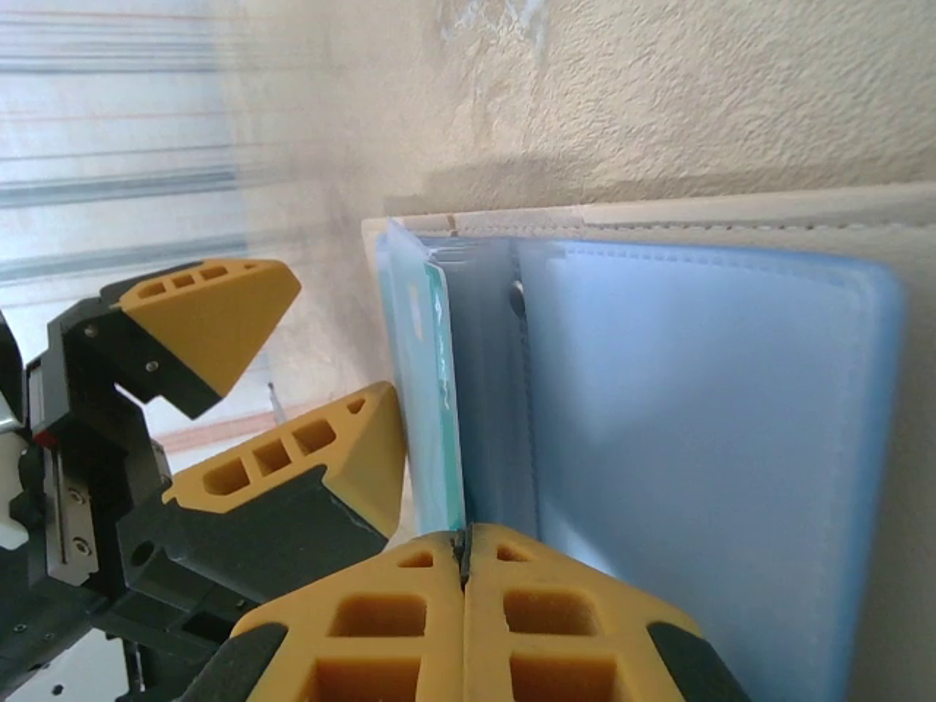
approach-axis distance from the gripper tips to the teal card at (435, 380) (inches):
0.8
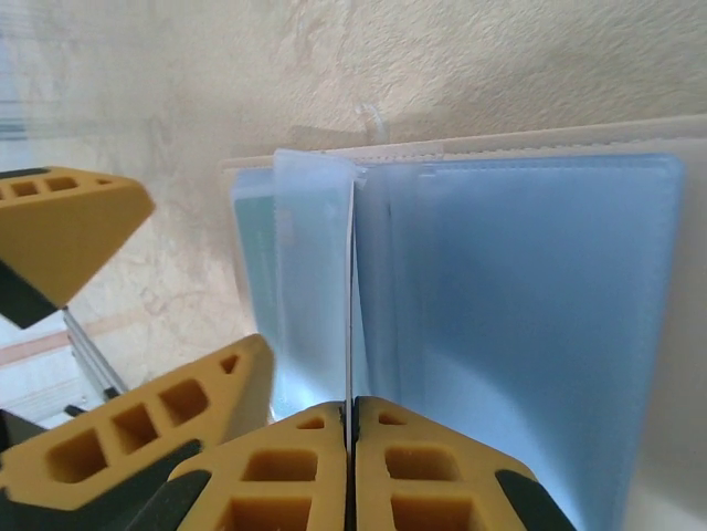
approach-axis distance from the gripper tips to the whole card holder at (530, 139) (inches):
0.8
